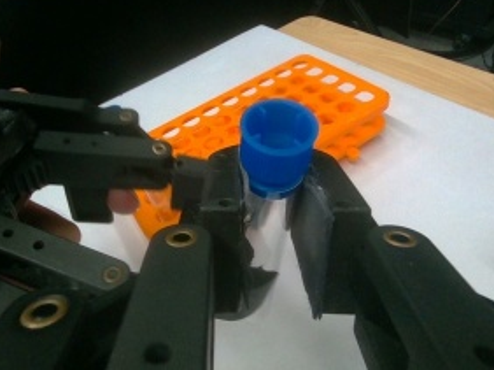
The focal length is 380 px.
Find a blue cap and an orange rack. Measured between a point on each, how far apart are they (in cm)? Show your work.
Blue cap: pixel (279, 121), depth ≈ 8.4 cm
Orange rack: pixel (345, 102), depth ≈ 34.4 cm
Difference in the image plane ≈ 10.3 cm
Depth difference = 34.4 - 8.4 = 26.0 cm
Straight-line distance = √(difference in the image plane² + depth difference²) = √(10.3² + 26.0²) = 28.0 cm
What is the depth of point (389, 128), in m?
0.376
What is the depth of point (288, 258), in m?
0.294
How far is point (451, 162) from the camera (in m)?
0.330
